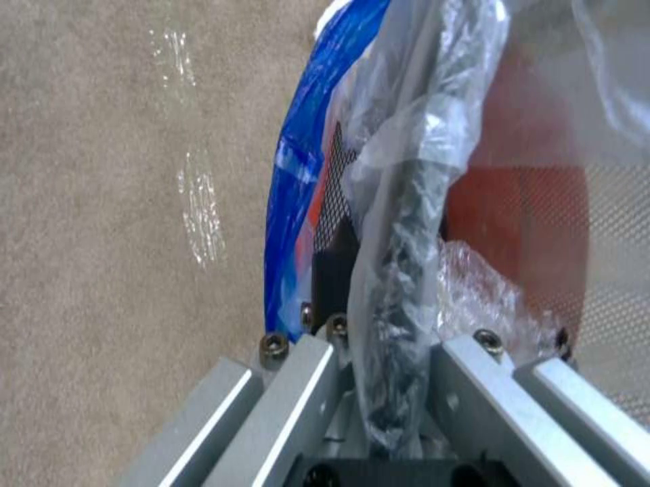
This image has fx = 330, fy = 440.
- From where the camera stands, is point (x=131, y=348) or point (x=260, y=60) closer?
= point (x=131, y=348)
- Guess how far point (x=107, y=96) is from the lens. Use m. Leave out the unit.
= 0.379
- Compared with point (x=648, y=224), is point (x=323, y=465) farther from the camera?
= no
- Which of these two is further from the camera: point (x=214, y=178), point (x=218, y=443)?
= point (x=214, y=178)
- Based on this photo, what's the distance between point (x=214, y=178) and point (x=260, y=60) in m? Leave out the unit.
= 0.146
